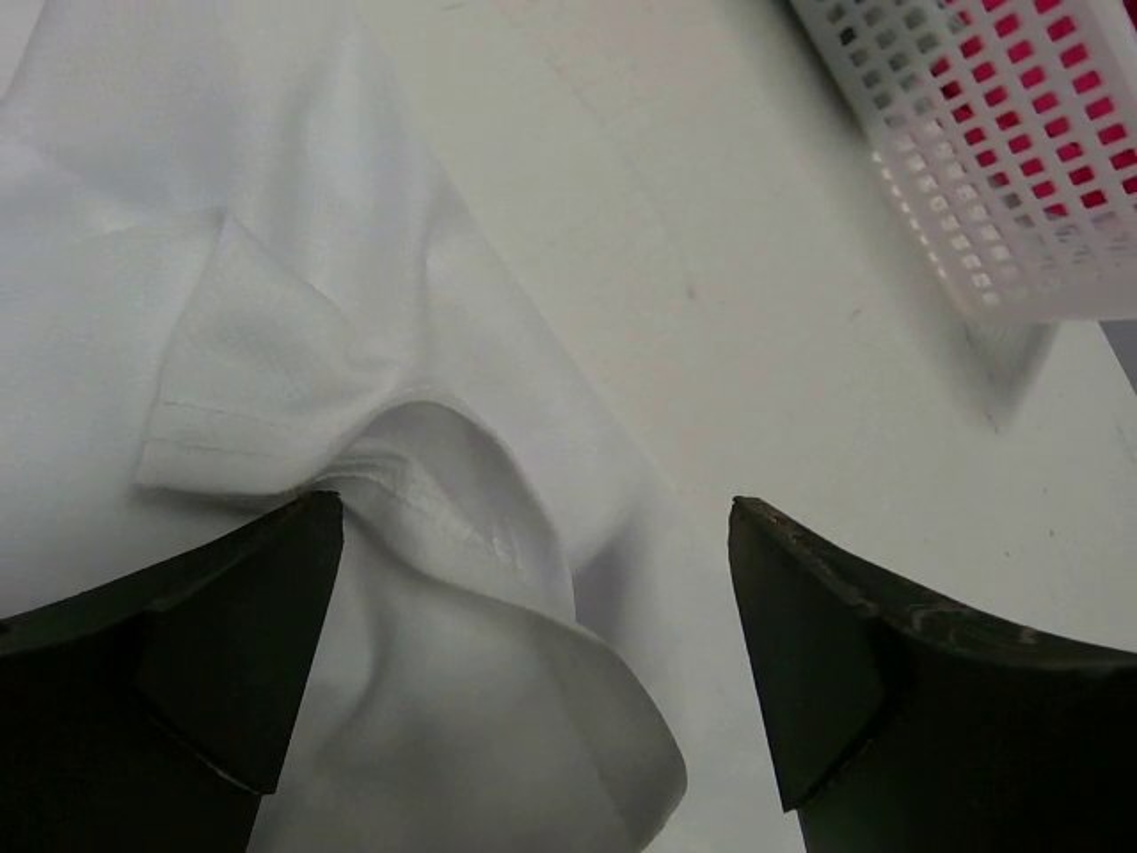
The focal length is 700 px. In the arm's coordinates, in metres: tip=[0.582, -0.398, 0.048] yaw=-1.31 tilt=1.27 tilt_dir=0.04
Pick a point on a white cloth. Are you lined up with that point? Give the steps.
White cloth: at (262, 310)
Going straight down, the gripper lands at: (479, 527)
Gap right in the picture ≈ -0.055 m
Gap up in the picture ≈ 0.042 m
Picture right, in the arm's axes = (cos(yaw), sin(yaw)) = (cos(-1.31), sin(-1.31)) = (0.258, -0.966)
Picture up, in the arm's axes = (-sin(yaw), cos(yaw)) = (0.966, 0.258)
Move = gap right × picture right + gap up × picture up = -0.055 × (0.258, -0.966) + 0.042 × (0.966, 0.258) = (0.026, 0.064) m
New position = tip + move = (0.582, -0.398) + (0.026, 0.064) = (0.608, -0.334) m
Distance to move = √(0.026² + 0.064²) = 0.069 m
Lined up (within 0.02 m)? 0.069 ≥ 0.02, so no
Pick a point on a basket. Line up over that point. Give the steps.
Basket: at (997, 105)
Going straight down, the gripper lands at: (479, 527)
Gap right in the picture ≈ 0.185 m
Gap up in the picture ≈ 0.175 m
Picture right, in the arm's axes = (cos(yaw), sin(yaw)) = (cos(-1.31), sin(-1.31)) = (0.258, -0.966)
Picture up, in the arm's axes = (-sin(yaw), cos(yaw)) = (0.966, 0.258)
Move = gap right × picture right + gap up × picture up = 0.185 × (0.258, -0.966) + 0.175 × (0.966, 0.258) = (0.217, -0.134) m
New position = tip + move = (0.582, -0.398) + (0.217, -0.134) = (0.799, -0.532) m
Distance to move = √(0.217² + (-0.134)²) = 0.255 m
Lined up to begin with (within 0.02 m)? 0.255 ≥ 0.02, so no
